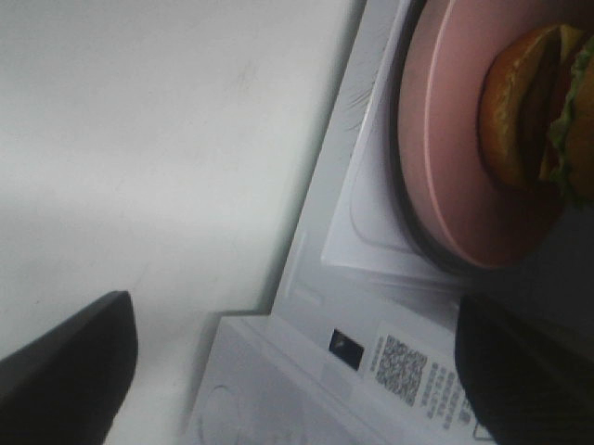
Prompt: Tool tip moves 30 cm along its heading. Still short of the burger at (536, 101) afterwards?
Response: No

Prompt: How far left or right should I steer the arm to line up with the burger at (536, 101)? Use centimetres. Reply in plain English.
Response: Measured sideways from the fingers, the position of the burger at (536, 101) is 15.7 cm right.

